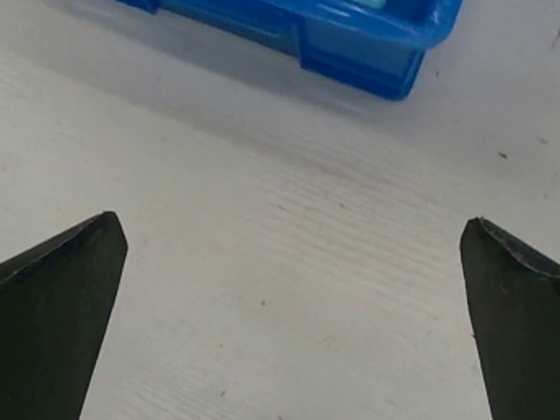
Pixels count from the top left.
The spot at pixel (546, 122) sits 30 cm from the camera.
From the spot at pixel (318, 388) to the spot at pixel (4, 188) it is 18 cm.
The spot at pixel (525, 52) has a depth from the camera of 31 cm.
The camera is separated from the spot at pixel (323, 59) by 29 cm.
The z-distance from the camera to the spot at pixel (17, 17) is 33 cm.
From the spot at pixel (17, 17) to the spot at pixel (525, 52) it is 26 cm.
